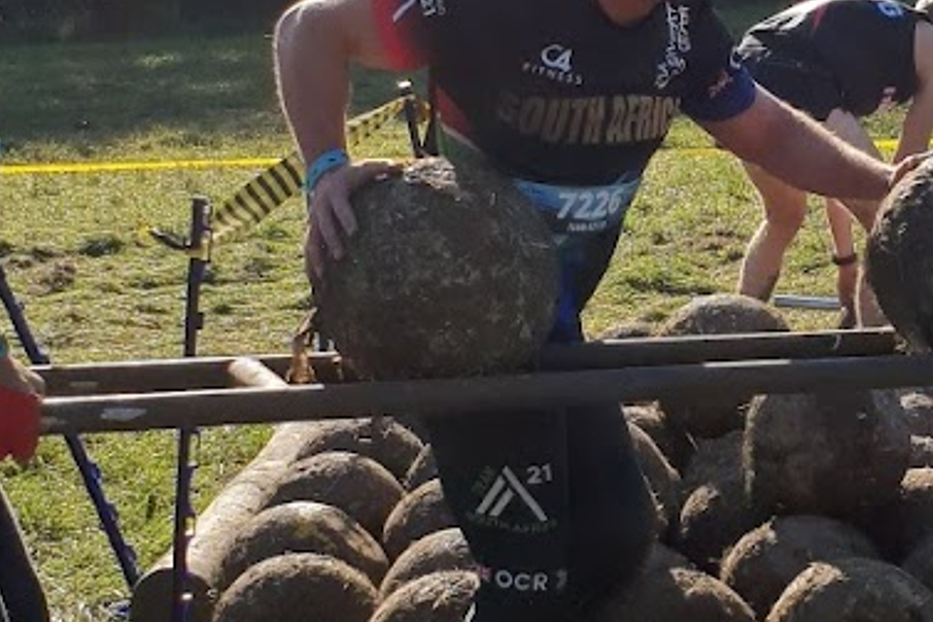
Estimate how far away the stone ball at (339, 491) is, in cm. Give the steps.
Endpoints: (283, 469), (394, 508)
Physical size ≈ 37.6 cm
Size in the image = √((394 − 283)² + (508 − 469)²) = 118 px
Focal length ≈ 2340 px
Depth = focal length × physical size / size in the image = 2340 × 37.6 / 118 = 745.6 cm
